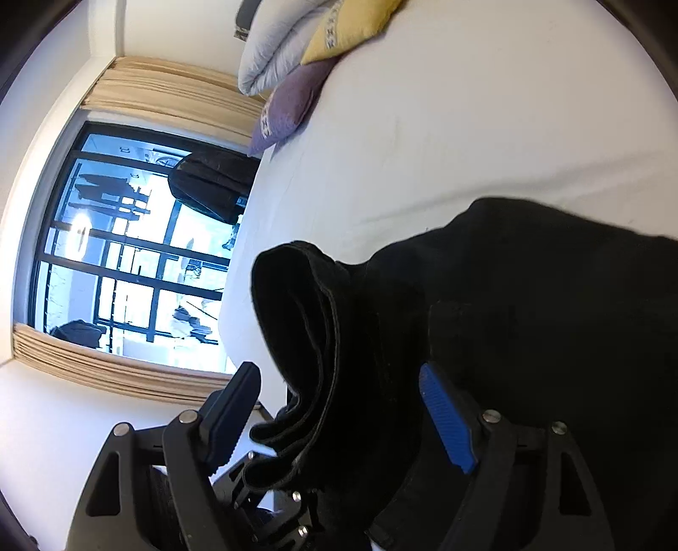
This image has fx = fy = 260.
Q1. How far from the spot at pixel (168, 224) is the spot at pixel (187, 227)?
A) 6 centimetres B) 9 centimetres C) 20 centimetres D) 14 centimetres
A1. C)

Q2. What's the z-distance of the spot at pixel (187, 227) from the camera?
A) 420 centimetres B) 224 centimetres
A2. B)

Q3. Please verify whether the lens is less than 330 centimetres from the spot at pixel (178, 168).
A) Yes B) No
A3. A)

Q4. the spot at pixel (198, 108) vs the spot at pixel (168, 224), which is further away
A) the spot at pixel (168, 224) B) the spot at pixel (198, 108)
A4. A)

